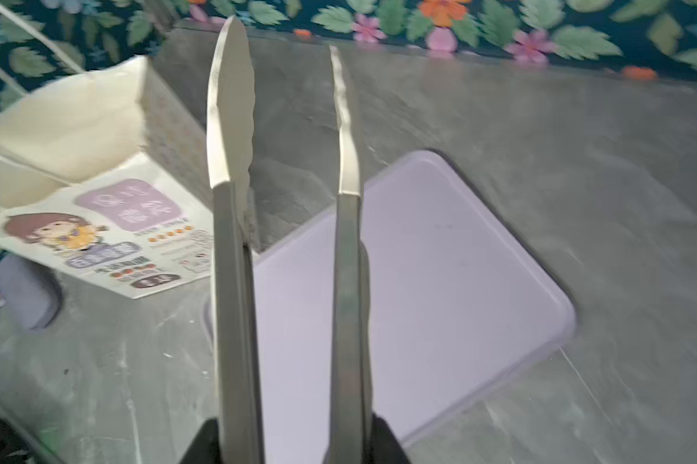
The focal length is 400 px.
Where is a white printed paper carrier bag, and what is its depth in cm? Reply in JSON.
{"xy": [79, 186], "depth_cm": 33.9}
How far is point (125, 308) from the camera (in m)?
0.593
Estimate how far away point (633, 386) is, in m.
0.377
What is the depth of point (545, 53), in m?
0.550
